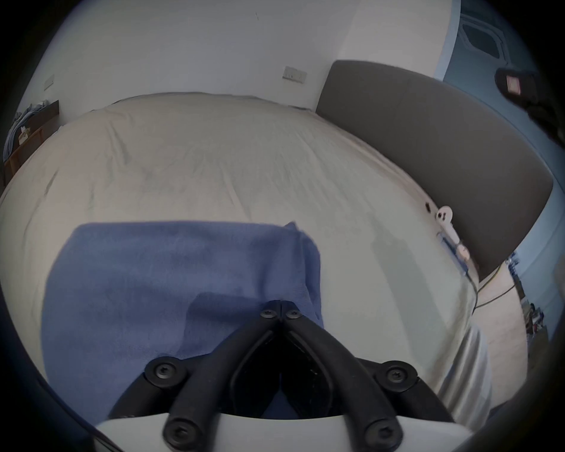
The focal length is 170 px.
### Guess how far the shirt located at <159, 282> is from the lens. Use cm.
roughly 11 cm

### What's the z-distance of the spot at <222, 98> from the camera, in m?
roughly 0.77 m

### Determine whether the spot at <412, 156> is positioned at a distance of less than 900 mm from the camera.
yes

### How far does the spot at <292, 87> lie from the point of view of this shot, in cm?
roughly 100 cm

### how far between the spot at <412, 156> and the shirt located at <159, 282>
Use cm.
roughly 86 cm

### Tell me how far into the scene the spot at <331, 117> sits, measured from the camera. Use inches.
roughly 39 in

